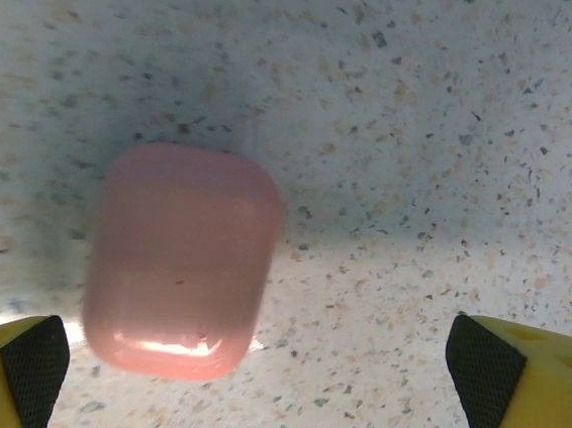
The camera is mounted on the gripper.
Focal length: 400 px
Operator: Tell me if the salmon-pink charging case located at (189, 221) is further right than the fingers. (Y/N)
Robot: N
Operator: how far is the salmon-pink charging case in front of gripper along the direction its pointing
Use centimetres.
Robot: 1.2
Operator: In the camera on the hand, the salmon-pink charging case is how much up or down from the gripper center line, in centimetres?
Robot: 2.4 up
